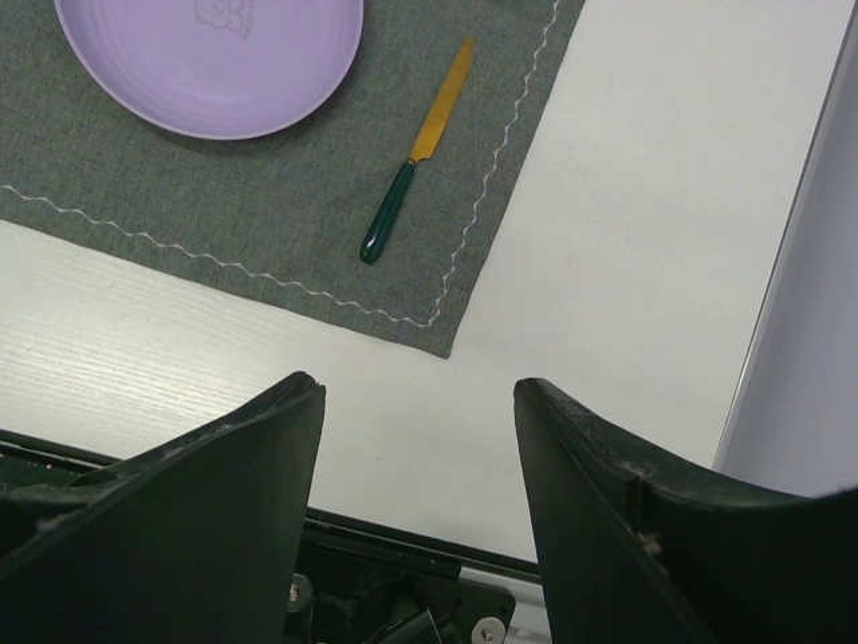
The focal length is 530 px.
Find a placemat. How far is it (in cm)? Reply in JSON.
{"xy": [260, 220], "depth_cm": 38.8}
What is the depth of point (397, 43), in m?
0.405
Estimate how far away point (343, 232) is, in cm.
40.0
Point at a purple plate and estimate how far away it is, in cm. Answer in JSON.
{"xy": [204, 67], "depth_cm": 37.3}
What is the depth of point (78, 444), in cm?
37.0
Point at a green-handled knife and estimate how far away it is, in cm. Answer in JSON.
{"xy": [448, 94], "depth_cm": 41.2}
